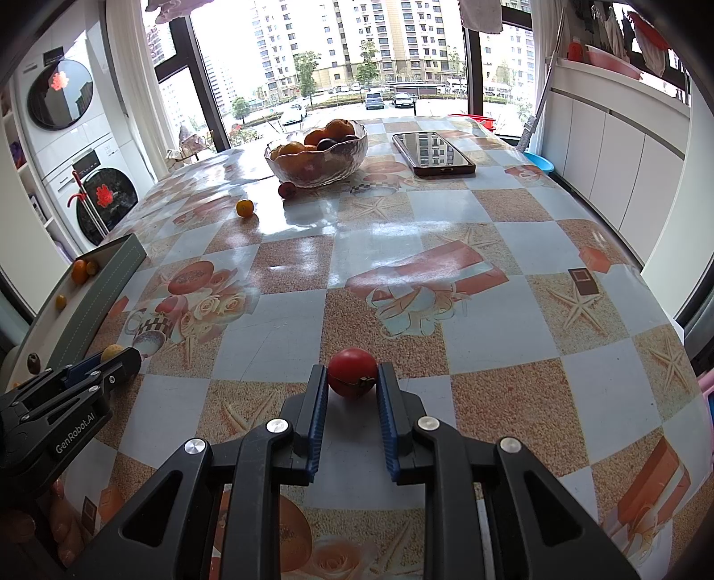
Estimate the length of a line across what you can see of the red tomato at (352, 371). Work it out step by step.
Real size ≈ 2.3 cm
Edge pixels: (352, 347), (352, 398)
Size in pixels = 398 − 347 = 51 px
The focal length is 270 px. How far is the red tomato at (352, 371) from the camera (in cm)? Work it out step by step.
Distance = focal length × real size / size in pixels = 270 × 2.3 / 51 = 12.2 cm
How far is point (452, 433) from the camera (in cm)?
7.1
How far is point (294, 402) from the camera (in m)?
0.094
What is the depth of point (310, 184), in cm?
27.5
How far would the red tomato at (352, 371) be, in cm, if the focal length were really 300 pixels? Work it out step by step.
Distance = focal length × real size / size in pixels = 300 × 2.3 / 51 = 13.5 cm
